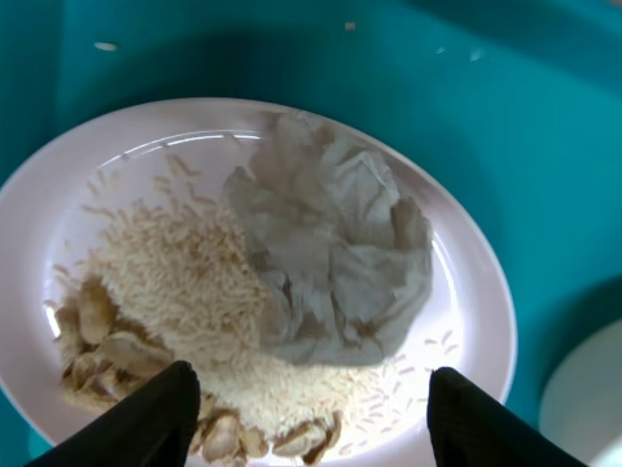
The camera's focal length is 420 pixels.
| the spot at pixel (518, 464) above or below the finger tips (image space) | below |
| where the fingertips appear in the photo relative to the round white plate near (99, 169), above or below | below |
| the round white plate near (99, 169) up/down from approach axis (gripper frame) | 0.033 metres up |
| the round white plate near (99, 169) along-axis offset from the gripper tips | 0.054 metres |
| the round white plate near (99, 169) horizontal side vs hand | left |
